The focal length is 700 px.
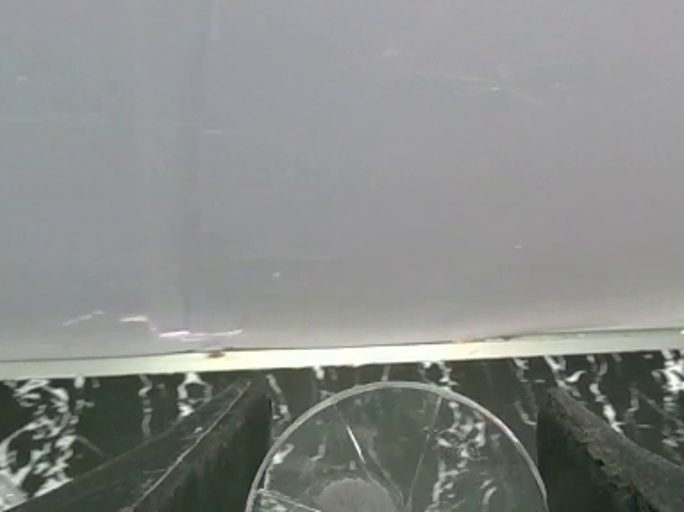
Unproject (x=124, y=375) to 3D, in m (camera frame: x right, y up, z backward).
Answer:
(-0.173, -0.096, -0.570)

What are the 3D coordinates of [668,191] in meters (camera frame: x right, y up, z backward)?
(0.254, 0.051, -0.528)

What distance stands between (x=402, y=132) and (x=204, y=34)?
0.133m

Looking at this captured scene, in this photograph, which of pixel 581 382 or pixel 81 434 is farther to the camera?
pixel 581 382

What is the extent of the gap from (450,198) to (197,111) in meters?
0.186

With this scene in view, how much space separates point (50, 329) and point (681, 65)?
19.00 inches

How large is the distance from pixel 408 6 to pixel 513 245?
0.246 meters

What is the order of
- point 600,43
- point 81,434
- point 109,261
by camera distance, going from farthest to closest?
point 81,434, point 109,261, point 600,43

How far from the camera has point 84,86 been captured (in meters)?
0.384

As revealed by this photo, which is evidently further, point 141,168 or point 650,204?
point 650,204

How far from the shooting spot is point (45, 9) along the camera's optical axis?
0.346 meters

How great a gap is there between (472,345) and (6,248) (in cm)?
39.1

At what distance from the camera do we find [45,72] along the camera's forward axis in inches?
14.70

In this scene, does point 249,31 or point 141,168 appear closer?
point 249,31

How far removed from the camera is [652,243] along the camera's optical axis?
584mm

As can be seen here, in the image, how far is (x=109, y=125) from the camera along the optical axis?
40.7cm

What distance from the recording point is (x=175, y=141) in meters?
0.423

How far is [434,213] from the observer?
0.509 m

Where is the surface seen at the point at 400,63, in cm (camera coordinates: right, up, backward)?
(3.4, 10.6, -39.7)

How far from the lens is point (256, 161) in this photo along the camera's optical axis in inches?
17.52

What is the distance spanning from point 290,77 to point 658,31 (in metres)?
0.212

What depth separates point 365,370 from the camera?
0.613 metres

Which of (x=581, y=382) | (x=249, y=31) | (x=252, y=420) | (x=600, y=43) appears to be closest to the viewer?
(x=252, y=420)
